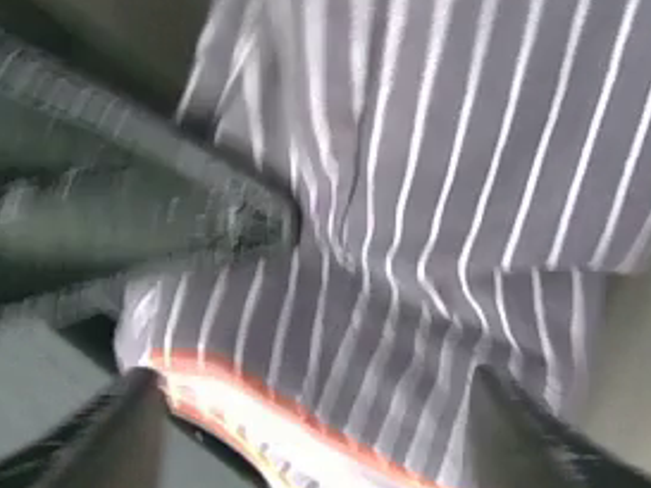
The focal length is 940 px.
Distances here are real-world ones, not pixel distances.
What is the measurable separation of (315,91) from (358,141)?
1.0 cm

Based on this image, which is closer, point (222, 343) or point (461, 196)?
point (461, 196)

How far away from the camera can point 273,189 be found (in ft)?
0.538

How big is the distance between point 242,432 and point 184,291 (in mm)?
28

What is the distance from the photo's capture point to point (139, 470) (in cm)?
13.0

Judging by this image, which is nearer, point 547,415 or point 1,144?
point 547,415

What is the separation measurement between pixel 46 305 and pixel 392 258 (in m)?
0.061

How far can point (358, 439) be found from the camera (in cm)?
16.2

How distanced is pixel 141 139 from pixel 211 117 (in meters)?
0.015

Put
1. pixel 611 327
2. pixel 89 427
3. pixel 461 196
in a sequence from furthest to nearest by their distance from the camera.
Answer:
pixel 611 327
pixel 461 196
pixel 89 427

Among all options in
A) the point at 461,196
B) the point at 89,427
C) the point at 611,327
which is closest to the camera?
the point at 89,427

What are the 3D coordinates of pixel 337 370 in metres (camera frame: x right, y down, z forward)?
(0.002, 0.022, 0.164)

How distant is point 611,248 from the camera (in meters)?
0.139

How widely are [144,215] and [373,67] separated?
5.0 cm

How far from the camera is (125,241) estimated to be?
163mm

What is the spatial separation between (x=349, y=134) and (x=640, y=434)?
7.6 centimetres

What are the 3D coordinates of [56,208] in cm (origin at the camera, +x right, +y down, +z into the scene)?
(-4.5, -0.6, 15.6)

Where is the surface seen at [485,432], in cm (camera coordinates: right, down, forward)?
(2.3, 2.7, 13.5)

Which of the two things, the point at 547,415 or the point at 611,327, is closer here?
the point at 547,415

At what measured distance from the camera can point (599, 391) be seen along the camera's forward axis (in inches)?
6.59

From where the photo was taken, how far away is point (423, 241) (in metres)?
0.149

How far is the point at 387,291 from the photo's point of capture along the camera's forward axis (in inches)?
6.32

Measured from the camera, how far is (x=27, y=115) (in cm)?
14.6
